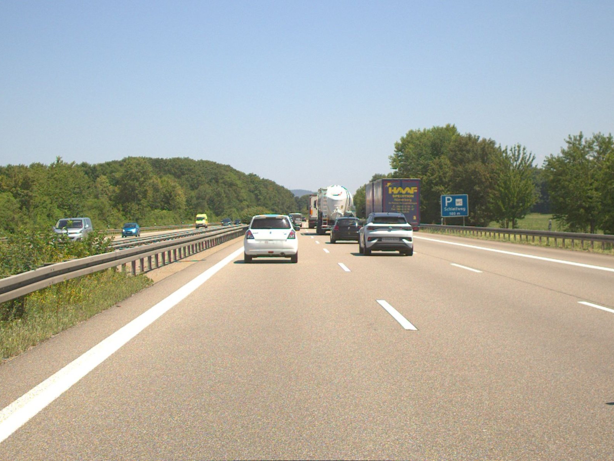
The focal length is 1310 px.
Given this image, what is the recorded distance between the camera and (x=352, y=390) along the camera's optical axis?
37.5ft

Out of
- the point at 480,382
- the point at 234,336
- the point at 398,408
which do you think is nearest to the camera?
the point at 398,408

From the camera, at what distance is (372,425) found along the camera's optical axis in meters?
9.51

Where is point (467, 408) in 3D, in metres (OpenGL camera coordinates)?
(1.27, -1.40, -10.41)

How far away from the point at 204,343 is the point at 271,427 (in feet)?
19.9

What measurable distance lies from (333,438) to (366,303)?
13258 mm

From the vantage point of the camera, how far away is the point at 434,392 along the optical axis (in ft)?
37.2

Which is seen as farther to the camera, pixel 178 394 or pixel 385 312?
pixel 385 312

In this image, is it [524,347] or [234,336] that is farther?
[234,336]

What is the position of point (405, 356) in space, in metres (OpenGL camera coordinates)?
(1.07, -1.35, -14.19)

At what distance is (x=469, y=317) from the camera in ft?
64.7

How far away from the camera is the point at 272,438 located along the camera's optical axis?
898 centimetres

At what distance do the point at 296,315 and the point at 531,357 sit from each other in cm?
614

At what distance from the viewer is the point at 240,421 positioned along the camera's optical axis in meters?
9.68

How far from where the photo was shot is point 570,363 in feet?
44.4

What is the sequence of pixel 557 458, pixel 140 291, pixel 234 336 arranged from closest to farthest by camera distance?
1. pixel 557 458
2. pixel 234 336
3. pixel 140 291

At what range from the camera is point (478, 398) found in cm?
1095

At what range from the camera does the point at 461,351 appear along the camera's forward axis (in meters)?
14.8

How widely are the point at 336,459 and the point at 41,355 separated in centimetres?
652

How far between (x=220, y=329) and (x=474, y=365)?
5033mm

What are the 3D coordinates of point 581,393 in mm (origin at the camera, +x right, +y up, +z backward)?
(2370, -1396, -11343)

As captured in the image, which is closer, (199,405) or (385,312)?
(199,405)

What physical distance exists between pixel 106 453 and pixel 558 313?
13.0 meters
